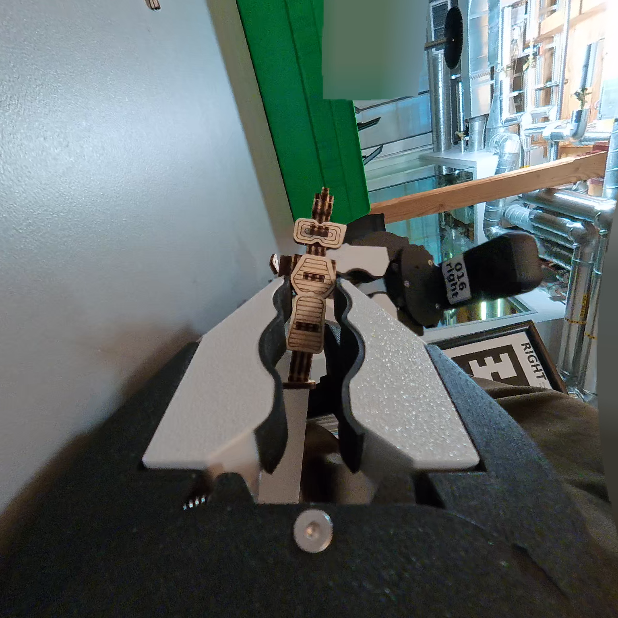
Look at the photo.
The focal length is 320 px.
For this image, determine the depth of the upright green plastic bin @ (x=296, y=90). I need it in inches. 14.6in.
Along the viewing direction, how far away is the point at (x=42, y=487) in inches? 2.7in.
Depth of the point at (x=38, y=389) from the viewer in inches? 2.9in.
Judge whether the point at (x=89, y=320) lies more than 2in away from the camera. Yep.
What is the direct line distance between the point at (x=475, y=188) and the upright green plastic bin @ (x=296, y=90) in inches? 110.6in.
